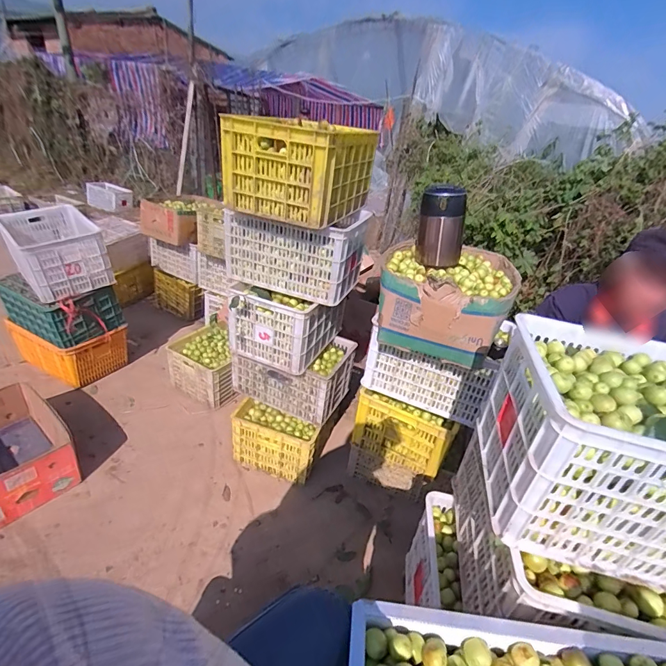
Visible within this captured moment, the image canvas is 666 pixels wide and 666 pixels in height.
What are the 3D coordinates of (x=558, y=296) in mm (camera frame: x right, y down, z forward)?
(858, -137, 1464)

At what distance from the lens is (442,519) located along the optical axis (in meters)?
1.054

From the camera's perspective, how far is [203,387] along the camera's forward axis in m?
2.106

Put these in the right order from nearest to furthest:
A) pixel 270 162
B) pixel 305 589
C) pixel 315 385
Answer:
1. pixel 305 589
2. pixel 270 162
3. pixel 315 385

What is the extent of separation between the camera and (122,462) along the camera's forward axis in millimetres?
1760

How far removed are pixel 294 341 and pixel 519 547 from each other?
975mm

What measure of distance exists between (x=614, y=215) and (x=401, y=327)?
193.1 cm

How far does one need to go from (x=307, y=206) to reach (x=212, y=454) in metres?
1.260

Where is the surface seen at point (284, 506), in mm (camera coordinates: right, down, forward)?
(-206, 731, 1621)

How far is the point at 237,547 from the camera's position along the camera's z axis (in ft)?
4.738

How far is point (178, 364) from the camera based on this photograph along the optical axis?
2.129 metres

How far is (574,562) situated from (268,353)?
1.152 m

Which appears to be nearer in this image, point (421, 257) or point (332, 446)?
point (421, 257)

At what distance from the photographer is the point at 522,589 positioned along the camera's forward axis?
610 mm

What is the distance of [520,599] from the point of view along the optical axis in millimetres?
608

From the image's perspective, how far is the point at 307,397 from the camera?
1.630 metres

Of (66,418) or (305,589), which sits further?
(66,418)

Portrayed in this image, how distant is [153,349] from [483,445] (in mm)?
2373

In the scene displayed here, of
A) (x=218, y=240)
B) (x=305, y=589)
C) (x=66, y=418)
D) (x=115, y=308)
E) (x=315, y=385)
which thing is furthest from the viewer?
(x=218, y=240)

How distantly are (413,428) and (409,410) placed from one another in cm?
9.1

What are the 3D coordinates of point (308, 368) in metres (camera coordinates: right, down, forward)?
(-0.100, 0.148, 1.604)

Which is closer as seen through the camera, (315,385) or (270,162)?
(270,162)

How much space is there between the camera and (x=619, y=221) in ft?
7.266
